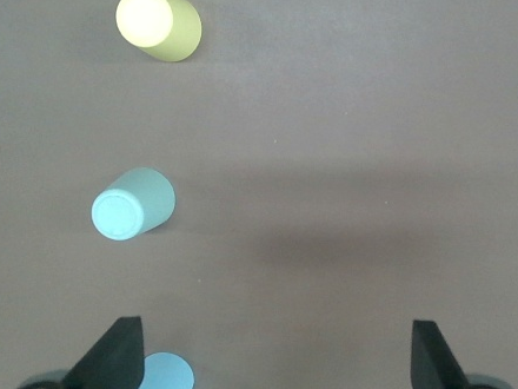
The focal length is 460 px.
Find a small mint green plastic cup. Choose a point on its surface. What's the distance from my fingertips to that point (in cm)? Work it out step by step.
Where the fingertips would meet: pixel (282, 330), depth ≈ 16.4 cm
Small mint green plastic cup: pixel (138, 203), depth ≈ 47.8 cm
Ahead = object depth - fingertip depth = 47.8 - 16.4 = 31.4 cm
Right of the fingertips ≈ -17.3 cm
Down from the fingertips ≈ -1.9 cm
Total distance = √(ahead² + right² + down²) = √(31.4² + (-17.3)² + (-1.9)²) = 35.9 cm
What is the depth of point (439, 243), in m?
0.568
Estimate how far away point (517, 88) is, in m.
0.537
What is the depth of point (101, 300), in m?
0.584
